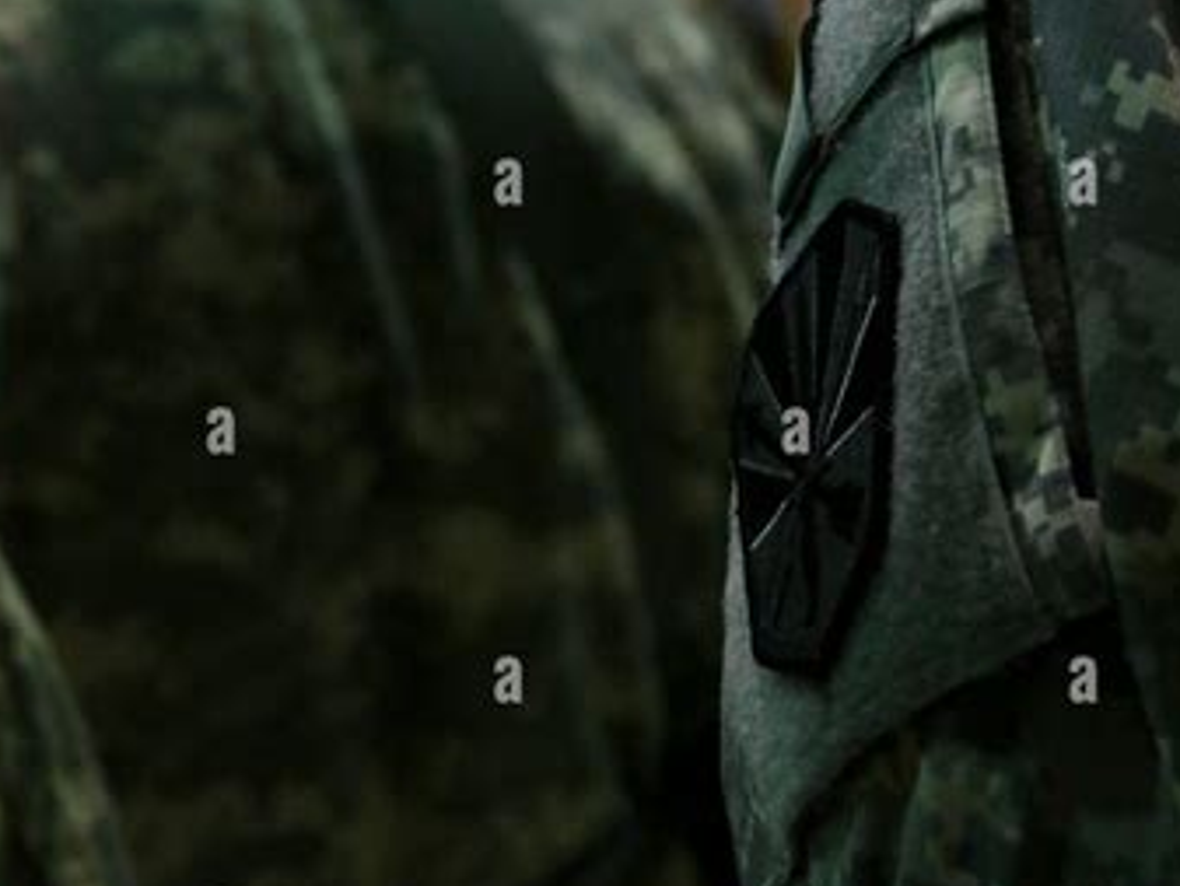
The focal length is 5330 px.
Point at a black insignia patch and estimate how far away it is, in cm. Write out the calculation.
Position in the image: (817, 439)
Opposite edges: (789, 670), (845, 201)
Size in pixels = sqrt((845 - 789)**2 + (670 - 201)**2) = 472 px
Real size ~ 7.7 cm
Depth = focal length * real size / size in pixels = 5330 * 7.7 / 472 = 87.0 cm
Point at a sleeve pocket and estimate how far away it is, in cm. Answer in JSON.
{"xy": [940, 348], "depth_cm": 84.5}
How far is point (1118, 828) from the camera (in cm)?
83.1
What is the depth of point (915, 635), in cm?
84.3
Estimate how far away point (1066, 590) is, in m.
0.827
